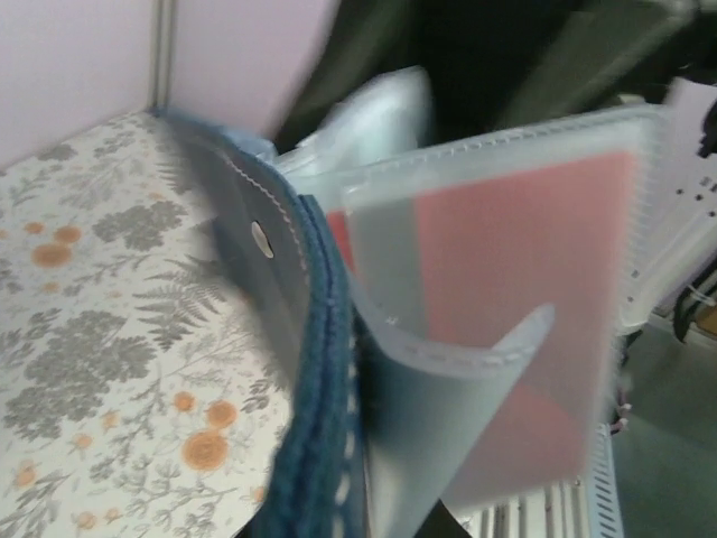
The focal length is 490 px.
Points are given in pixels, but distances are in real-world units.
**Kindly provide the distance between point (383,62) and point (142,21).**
~81.1 cm

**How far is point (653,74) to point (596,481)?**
~56.2 cm

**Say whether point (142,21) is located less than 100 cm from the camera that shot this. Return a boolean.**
true

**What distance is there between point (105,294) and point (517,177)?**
~55.2 cm

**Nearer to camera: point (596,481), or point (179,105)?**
point (596,481)

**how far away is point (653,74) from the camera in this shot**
~11.6 cm

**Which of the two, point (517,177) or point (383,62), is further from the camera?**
point (383,62)

